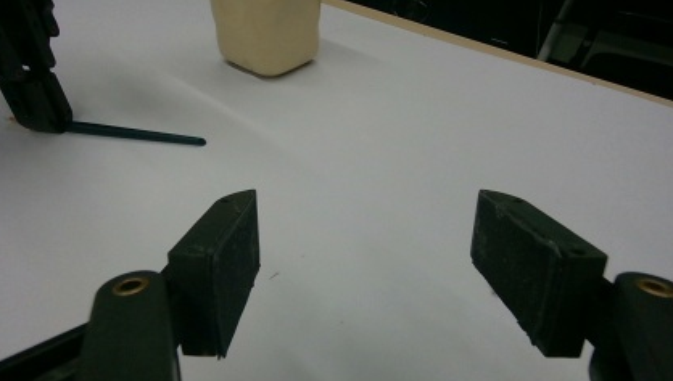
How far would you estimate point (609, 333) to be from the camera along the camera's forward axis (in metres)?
0.065

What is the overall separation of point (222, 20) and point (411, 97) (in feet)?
0.612

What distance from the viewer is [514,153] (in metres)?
0.270

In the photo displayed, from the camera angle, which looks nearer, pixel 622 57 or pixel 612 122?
pixel 612 122

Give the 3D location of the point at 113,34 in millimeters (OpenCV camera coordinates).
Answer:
(-254, -178, 396)

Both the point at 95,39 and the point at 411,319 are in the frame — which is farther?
the point at 95,39

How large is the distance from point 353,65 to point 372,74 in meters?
0.028

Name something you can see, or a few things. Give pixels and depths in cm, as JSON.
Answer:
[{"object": "pencil", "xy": [134, 134], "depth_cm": 25.7}]

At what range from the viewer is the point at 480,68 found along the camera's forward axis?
38.5 cm

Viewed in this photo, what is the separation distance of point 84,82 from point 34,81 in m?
0.078

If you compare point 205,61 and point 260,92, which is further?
point 205,61

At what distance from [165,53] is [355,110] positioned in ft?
0.721

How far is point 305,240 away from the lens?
19.7 centimetres

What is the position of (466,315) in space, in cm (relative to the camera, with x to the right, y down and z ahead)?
(6.3, 6.1, 16.9)

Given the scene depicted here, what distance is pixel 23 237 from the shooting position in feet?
0.615

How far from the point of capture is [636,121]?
318mm

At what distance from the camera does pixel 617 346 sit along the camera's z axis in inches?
2.46

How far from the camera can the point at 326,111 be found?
299 mm
